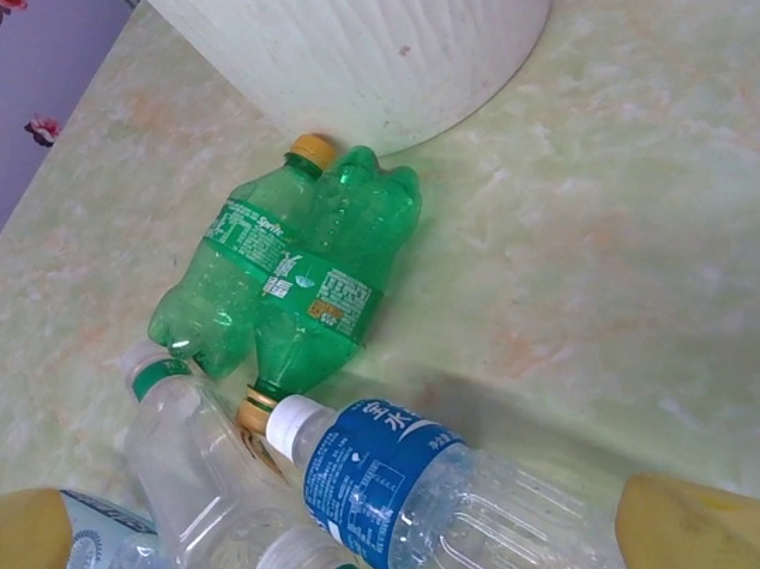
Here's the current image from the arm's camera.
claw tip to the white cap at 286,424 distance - 17.2 centimeters
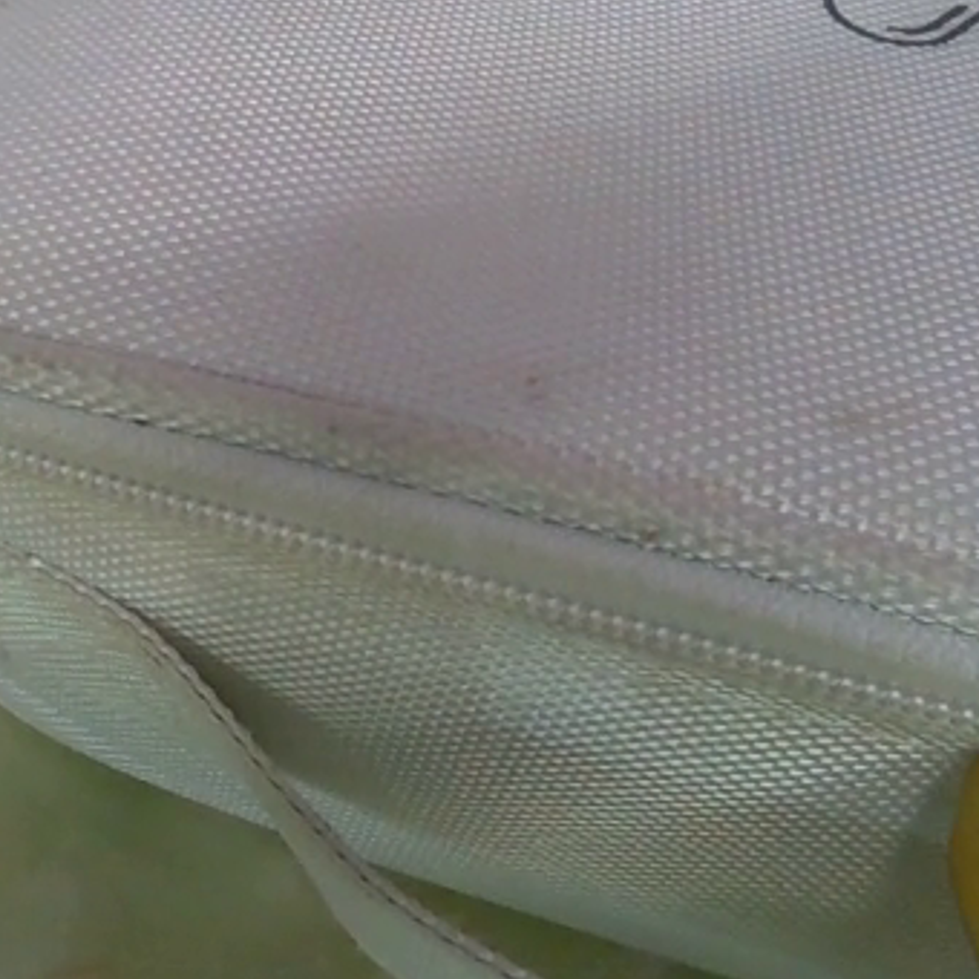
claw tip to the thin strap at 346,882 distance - 3.5 centimeters
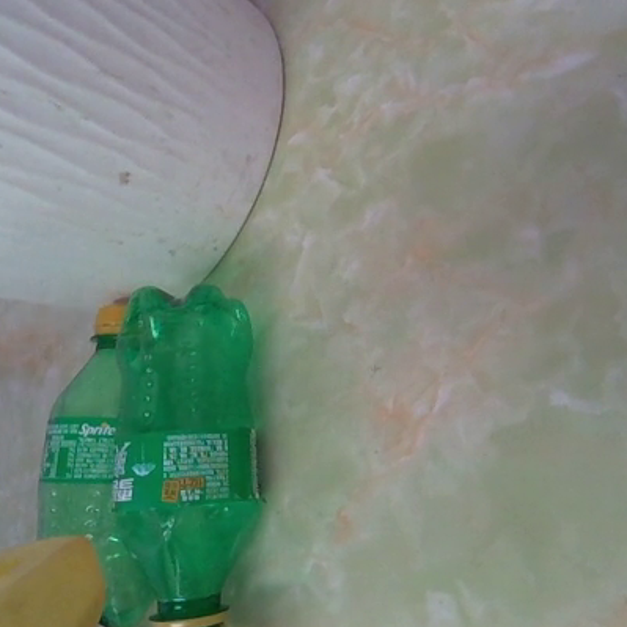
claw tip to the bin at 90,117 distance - 24.3 centimeters
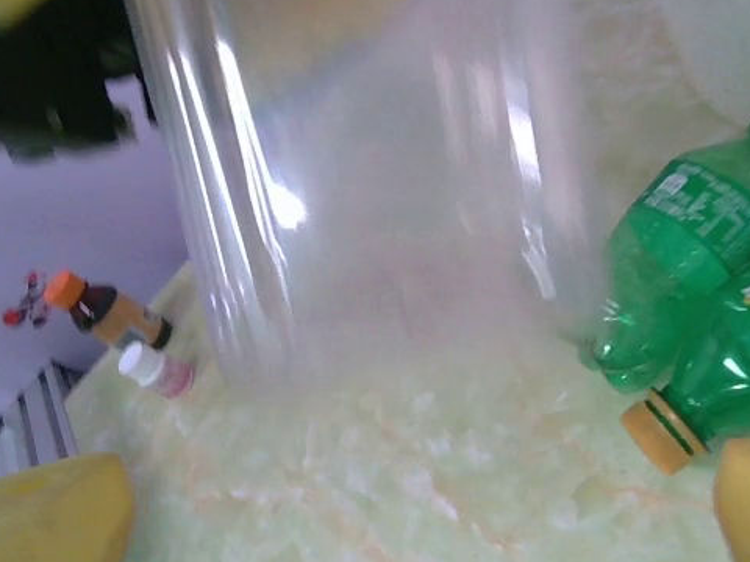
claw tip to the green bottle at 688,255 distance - 20.9 centimeters
